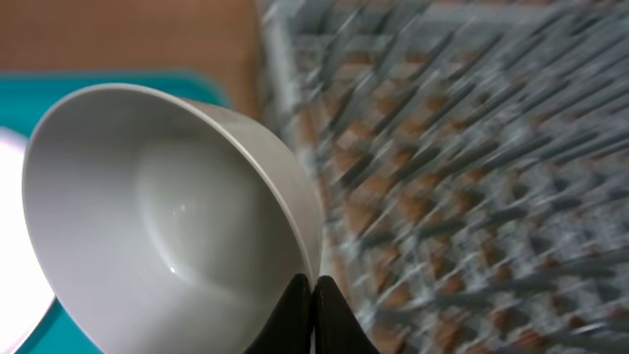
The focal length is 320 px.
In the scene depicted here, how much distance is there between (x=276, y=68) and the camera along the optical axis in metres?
0.199

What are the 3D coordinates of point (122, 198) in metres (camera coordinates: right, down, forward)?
(-0.085, 0.010, 0.143)

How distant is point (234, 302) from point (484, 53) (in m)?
0.366

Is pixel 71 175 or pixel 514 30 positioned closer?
pixel 71 175

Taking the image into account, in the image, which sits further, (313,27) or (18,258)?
(313,27)

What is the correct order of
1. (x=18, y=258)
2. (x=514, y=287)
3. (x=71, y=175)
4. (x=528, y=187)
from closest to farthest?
(x=71, y=175), (x=18, y=258), (x=514, y=287), (x=528, y=187)

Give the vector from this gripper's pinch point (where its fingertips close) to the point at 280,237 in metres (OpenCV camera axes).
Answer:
(-0.014, -0.007, 0.050)

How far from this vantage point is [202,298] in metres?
0.152

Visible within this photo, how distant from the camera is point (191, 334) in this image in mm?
139

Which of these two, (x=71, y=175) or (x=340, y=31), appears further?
(x=340, y=31)

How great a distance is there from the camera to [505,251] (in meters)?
0.290

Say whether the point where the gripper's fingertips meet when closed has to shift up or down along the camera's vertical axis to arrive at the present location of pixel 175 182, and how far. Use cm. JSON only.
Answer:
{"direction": "up", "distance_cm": 3.2}

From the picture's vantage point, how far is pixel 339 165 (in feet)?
0.954

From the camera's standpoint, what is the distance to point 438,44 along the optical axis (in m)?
0.353

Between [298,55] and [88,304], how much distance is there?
0.863 ft

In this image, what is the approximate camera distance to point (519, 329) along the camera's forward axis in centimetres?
26.9

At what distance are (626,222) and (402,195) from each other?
235 mm

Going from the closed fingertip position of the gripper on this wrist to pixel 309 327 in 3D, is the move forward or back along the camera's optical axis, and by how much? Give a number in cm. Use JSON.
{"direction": "back", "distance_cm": 2.5}

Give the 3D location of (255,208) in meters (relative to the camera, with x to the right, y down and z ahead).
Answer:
(-0.026, 0.015, 0.149)

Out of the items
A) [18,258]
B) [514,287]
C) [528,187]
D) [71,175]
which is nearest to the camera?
[71,175]

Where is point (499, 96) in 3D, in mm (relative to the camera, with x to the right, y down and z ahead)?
(204, -86, 345)

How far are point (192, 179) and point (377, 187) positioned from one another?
183 mm

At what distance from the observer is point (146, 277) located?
14.4 cm

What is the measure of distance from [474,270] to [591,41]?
1.020 feet

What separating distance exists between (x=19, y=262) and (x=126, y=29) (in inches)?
8.64

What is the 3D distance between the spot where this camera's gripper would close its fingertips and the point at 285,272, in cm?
5.1

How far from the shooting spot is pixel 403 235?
0.916 feet
